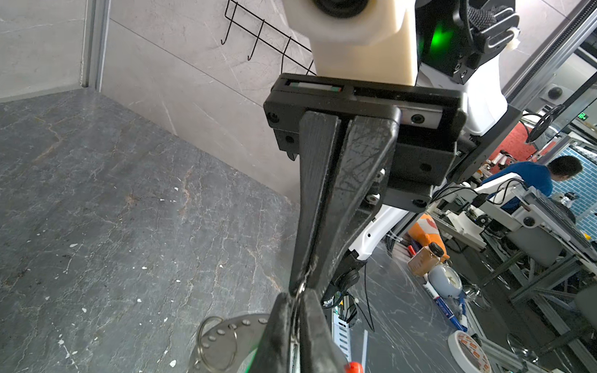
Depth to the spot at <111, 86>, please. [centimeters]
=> Looks like 71.1 centimeters.
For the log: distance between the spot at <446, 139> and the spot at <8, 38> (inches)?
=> Straight line: 31.4 inches.
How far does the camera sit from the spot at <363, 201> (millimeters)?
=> 141 millimeters or so.
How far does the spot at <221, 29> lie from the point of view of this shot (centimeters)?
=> It's about 60.9 centimeters away.
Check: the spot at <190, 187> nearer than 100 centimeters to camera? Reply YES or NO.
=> YES.
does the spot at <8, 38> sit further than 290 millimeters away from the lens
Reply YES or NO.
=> YES.
